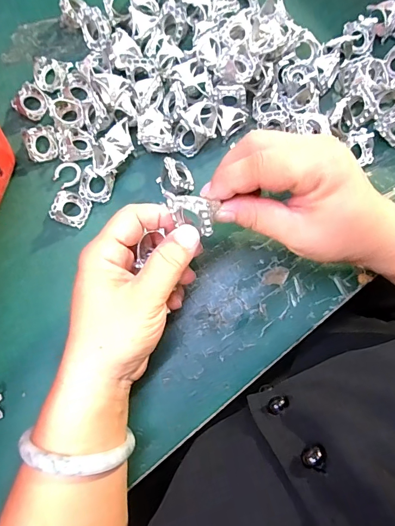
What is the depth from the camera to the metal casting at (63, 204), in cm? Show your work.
Edges: (52, 203), (88, 217)
Physical span across the line of sight: about 3.1 cm
Apparent span = sqrt((88 - 52)^2 + (217 - 203)^2) = 39 px
Focal length: about 390 px
Depth = focal length * physical span / apparent span = 390 * 3.1 / 39 = 31.0 cm
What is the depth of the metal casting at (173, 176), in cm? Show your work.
Edges: (175, 159), (175, 195)
Physical span across the line of sight: about 2.9 cm
Apparent span = 195 - 159 = 36 px
Depth = focal length * physical span / apparent span = 390 * 2.9 / 36 = 31.4 cm
